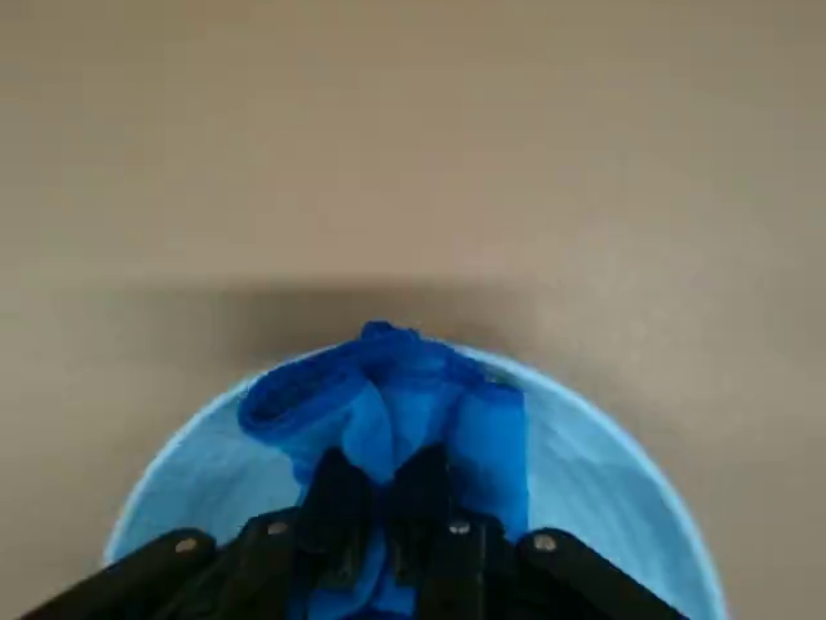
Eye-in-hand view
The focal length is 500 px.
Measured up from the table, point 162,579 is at 93 millimetres.
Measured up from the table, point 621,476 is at 17 millimetres.
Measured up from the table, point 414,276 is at 0 millimetres.
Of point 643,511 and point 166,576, point 643,511 is lower.
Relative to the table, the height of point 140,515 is 23 millimetres.
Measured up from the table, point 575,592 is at 92 millimetres.
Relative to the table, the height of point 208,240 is 0 millimetres.
